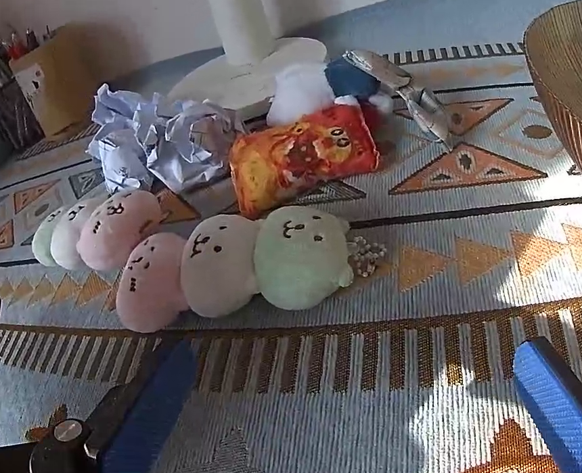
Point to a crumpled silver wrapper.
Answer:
(417,101)

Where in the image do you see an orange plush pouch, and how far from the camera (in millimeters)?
(306, 158), 221 millimeters

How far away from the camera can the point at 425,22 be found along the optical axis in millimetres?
348

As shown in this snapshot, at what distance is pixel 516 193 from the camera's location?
18.6cm

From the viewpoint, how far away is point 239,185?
230mm

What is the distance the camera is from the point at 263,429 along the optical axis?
0.14 metres

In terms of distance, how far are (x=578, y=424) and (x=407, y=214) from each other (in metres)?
0.14

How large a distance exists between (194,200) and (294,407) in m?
0.15

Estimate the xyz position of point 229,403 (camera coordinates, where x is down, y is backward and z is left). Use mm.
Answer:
(66, -156, 26)

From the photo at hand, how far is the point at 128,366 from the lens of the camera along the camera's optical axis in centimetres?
18.3

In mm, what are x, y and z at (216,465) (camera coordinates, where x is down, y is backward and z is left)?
(85, -138, 30)

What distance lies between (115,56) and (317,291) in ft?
1.50

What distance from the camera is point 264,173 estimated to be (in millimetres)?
223

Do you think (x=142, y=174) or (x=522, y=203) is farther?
(x=142, y=174)

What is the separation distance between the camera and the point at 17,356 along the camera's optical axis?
21.1cm

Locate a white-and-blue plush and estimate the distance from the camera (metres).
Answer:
(319,87), 0.257 metres

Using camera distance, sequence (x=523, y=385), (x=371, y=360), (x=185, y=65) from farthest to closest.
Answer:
(x=185, y=65) > (x=371, y=360) > (x=523, y=385)

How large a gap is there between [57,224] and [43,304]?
0.05 m

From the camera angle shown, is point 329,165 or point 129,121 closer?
point 329,165

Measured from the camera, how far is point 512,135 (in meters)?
0.22
